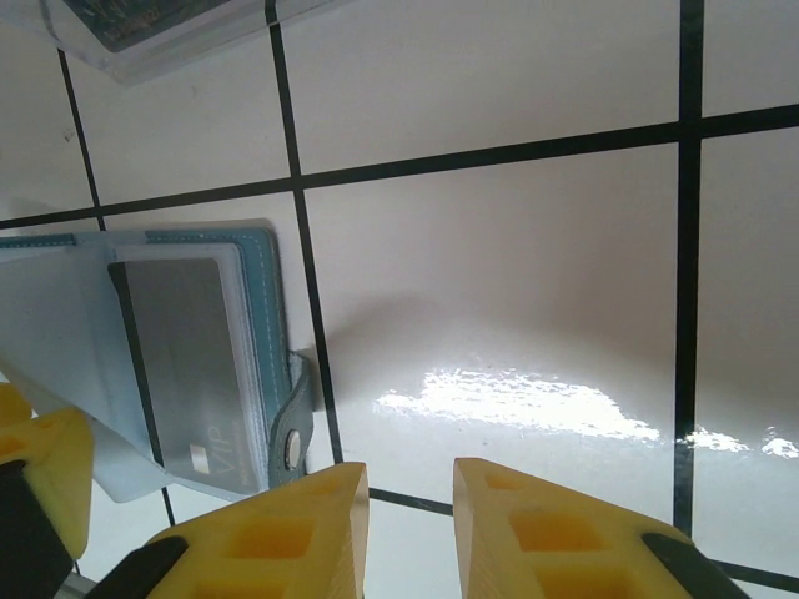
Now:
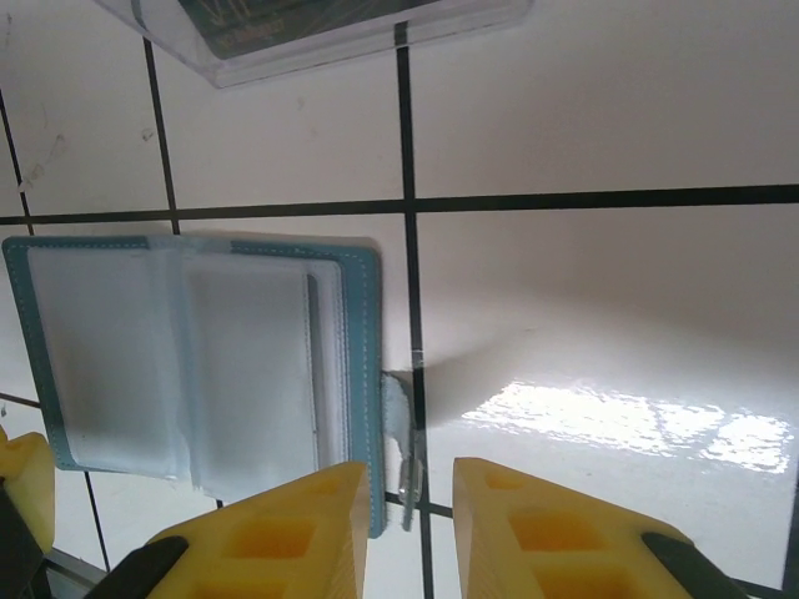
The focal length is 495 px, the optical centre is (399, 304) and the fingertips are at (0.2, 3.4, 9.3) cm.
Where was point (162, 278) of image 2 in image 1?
[92, 274]
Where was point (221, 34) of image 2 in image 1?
[108, 28]
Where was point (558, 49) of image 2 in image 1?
[410, 13]
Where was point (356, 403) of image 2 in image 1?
[266, 384]
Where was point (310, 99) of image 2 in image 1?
[202, 86]
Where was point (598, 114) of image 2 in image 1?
[453, 74]
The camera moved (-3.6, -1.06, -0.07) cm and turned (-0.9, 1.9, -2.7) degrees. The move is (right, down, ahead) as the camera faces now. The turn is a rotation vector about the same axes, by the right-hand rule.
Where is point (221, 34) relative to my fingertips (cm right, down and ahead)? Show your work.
Same point in image 1: (108, 28)
Lens distortion: small
Corrected for the turn = (108, 28) rotated by (0.9, -1.9, 2.7) degrees = (97, -2)
Disparity in x = 97 - 221 = -124 px
Pixels from centre = 97 - 399 = -302 px
Depth = (focal length * move right - pixels from centre * move ahead) / disparity = (495 * (-3.6) - (-302) * (-0.07)) / (-124) = (-1782 - 21.14) / (-124) = -1803.14 / (-124) = 14.5 cm
Right of the camera = (x - centre x) * depth / focal length = (221 - 399) * 14.5 / 495 = -5.2 cm
Down from the camera = (y - centre y) * depth / focal length = (34 - 304) * 14.5 / 495 = -7.9 cm
Offset = (right, down, depth) - fingertips = (-5.2, -7.9, 14.5) - (0.2, 3.4, 9.3) = (-5.4, -11.3, 5.2) cm
Would closing now pinch that exact spot? no
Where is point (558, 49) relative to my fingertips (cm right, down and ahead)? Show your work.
Same point in image 1: (410, 13)
Lens distortion: small
Corrected for the turn = (410, 13) rotated by (0.9, -1.9, 2.7) degrees = (408, 3)
Disparity in x = 408 - 558 = -150 px
Pixels from centre = 408 - 399 = 9 px
Depth = (focal length * move right - pixels from centre * move ahead) / disparity = (495 * (-3.6) - 9 * (-0.07)) / (-150) = (-1782 - (-0.63)) / (-150) = -1781.37 / (-150) = 11.9 cm
Right of the camera = (x - centre x) * depth / focal length = (558 - 399) * 11.9 / 495 = 3.8 cm
Down from the camera = (y - centre y) * depth / focal length = (49 - 304) * 11.9 / 495 = -6.1 cm
Offset = (right, down, depth) - fingertips = (3.8, -6.1, 11.9) - (0.2, 3.4, 9.3) = (3.6, -9.5, 2.6) cm
Would closing now pinch that exact spot? no
